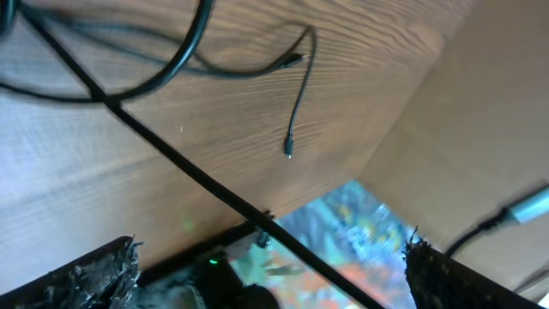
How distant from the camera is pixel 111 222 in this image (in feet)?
0.91

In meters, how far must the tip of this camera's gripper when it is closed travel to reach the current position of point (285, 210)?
0.52

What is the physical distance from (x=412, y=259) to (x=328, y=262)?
102.7 cm

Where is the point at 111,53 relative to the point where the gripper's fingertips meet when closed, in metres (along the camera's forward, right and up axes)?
(0.085, -0.106, 0.100)

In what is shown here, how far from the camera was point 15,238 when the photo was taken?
218 mm

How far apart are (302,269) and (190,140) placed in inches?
39.80

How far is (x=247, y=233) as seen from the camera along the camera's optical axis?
0.48m

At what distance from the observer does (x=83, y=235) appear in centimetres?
26.5

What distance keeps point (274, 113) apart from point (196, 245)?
0.24 metres

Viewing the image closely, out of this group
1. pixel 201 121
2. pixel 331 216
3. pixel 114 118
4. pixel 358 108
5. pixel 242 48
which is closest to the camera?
pixel 114 118

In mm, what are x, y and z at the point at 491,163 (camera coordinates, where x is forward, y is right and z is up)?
(617, 482, -20)

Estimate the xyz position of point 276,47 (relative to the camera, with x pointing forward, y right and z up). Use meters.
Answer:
(0.277, 0.001, 0.107)

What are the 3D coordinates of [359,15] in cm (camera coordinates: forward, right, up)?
(33.4, 10.2, 16.8)

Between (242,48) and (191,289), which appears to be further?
(191,289)

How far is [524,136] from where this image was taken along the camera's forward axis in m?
0.57

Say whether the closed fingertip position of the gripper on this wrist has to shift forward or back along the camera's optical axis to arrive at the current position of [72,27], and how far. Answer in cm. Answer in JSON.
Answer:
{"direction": "forward", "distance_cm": 6.3}

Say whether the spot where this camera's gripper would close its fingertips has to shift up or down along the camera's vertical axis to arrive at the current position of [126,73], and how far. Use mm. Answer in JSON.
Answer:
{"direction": "up", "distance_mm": 91}

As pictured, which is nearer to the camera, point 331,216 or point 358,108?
point 358,108

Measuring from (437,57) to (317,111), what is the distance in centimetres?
41.0

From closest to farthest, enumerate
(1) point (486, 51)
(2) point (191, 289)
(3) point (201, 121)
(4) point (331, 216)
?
(3) point (201, 121), (2) point (191, 289), (1) point (486, 51), (4) point (331, 216)

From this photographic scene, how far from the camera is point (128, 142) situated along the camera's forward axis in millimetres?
233

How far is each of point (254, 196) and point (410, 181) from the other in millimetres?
495

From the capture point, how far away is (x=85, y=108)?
0.19m

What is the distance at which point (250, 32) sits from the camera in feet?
0.80

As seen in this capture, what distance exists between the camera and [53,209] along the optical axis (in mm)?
225

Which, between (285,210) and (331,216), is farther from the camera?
(331,216)

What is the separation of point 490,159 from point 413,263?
0.68m
